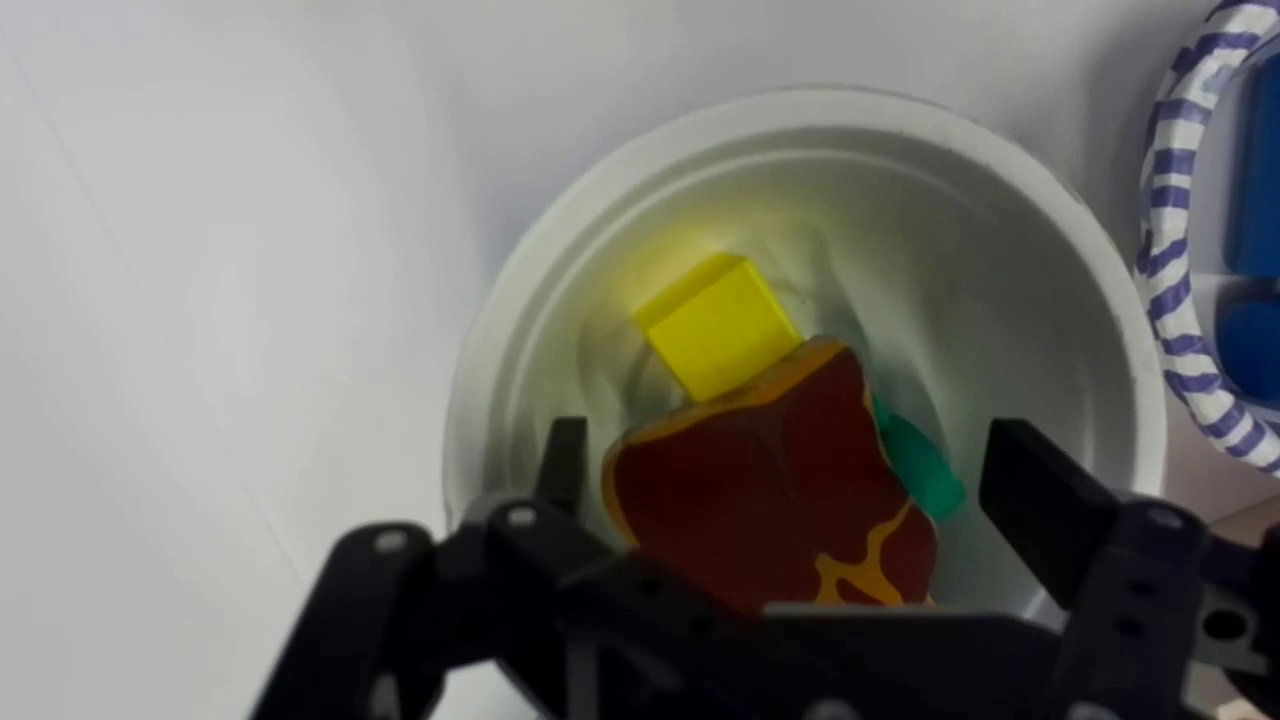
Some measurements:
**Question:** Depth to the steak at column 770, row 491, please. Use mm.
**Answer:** Around 169 mm.

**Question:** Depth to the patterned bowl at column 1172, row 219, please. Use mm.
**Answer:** Around 180 mm.

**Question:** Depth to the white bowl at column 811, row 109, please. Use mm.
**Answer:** Around 138 mm.

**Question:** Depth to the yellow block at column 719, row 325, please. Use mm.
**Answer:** Around 183 mm.

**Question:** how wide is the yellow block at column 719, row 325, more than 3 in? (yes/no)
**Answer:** No.

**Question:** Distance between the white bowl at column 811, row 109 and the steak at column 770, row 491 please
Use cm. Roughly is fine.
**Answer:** About 8 cm.

